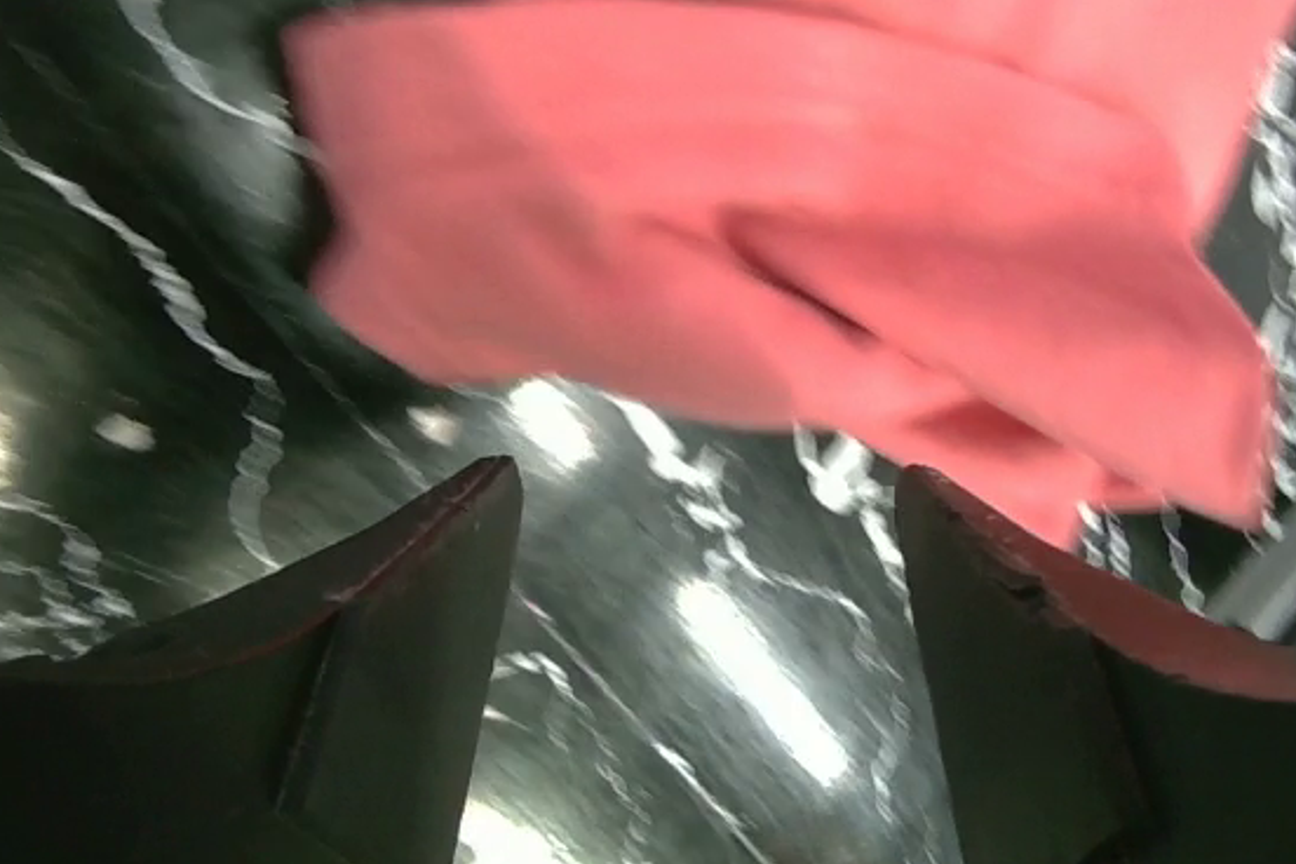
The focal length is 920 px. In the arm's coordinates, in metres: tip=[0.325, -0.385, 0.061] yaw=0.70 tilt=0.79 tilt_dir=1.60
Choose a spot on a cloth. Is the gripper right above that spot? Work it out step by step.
Cloth: at (827, 111)
Spot straight below the gripper: (591, 415)
Offset right in the picture ≈ 0.033 m
Offset up in the picture ≈ 0.060 m
Picture right, in the arm's axes = (cos(yaw), sin(yaw)) = (cos(0.70), sin(0.70)) = (0.765, 0.644)
Picture up, in the arm's axes = (-sin(yaw), cos(yaw)) = (-0.644, 0.765)
Move = offset right × picture right + offset up × picture up = 0.033 × (0.765, 0.644) + 0.060 × (-0.644, 0.765) = (-0.013, 0.067) m
Goal = tip + move = (0.325, -0.385) + (-0.013, 0.067) = (0.312, -0.318) m
Distance to move = √((-0.013)² + 0.067²) = 0.068 m
Lined up (within 0.02 m)? 0.068 ≥ 0.02, so no
